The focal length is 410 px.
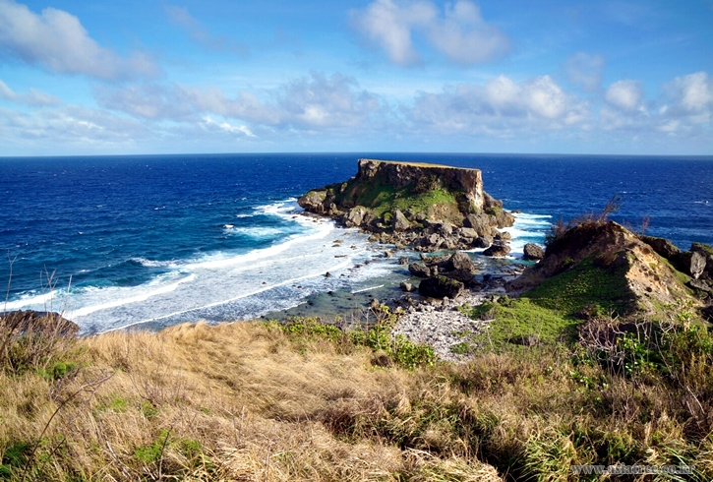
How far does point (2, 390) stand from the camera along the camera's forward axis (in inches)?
314

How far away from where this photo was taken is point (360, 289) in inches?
1372

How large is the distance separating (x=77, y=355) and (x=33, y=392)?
3361 mm

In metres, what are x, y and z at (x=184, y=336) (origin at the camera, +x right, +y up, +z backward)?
(-6.48, -3.61, -15.40)

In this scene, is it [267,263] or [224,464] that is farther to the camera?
[267,263]

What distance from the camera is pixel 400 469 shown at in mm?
5742

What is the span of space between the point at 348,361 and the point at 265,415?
389cm

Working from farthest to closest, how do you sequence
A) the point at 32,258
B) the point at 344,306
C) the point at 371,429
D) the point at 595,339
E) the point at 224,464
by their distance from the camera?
the point at 32,258 → the point at 344,306 → the point at 595,339 → the point at 371,429 → the point at 224,464

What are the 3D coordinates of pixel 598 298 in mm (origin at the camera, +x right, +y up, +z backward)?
(15389, -3660, -26031)

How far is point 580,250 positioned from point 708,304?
9712 mm

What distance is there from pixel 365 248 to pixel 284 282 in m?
14.2

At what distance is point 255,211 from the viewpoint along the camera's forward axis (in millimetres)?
71062

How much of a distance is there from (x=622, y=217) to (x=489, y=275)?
142 ft

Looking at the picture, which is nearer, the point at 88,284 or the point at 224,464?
the point at 224,464

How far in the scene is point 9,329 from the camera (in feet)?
33.9

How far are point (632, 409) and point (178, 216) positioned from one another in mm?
66997

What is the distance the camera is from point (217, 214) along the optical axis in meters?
67.4

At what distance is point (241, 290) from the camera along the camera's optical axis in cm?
3409

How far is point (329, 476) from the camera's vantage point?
5.47 meters

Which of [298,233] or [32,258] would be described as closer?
[32,258]

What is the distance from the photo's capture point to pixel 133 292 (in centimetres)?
3284

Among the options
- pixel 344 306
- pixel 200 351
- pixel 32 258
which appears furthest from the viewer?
pixel 32 258

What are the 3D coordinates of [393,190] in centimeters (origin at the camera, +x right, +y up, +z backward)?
(582, 789, -6372)
